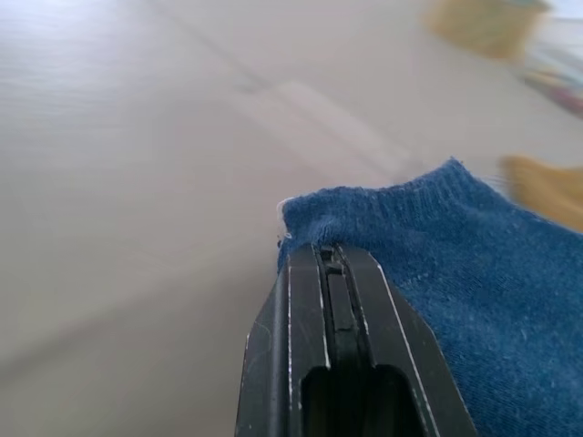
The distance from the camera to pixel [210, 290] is 113 mm.
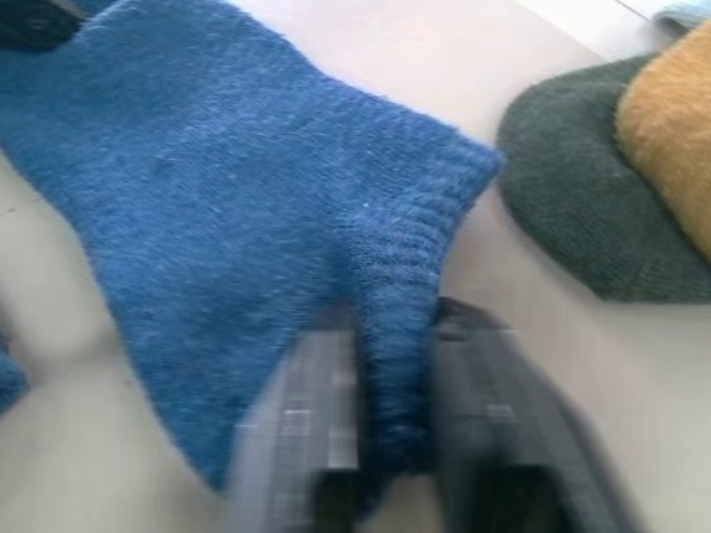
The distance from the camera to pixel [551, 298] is 107 mm.
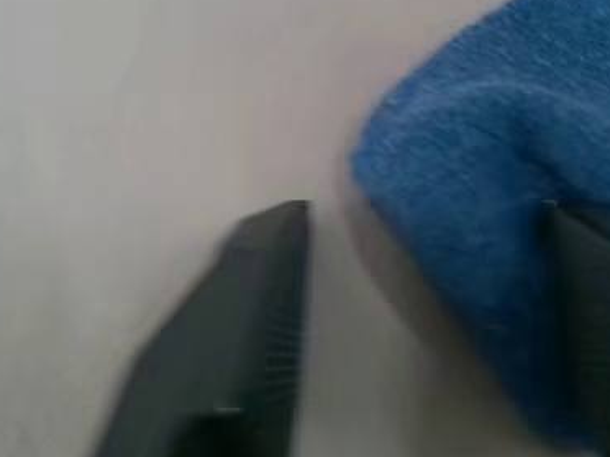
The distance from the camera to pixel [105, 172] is 109 mm.
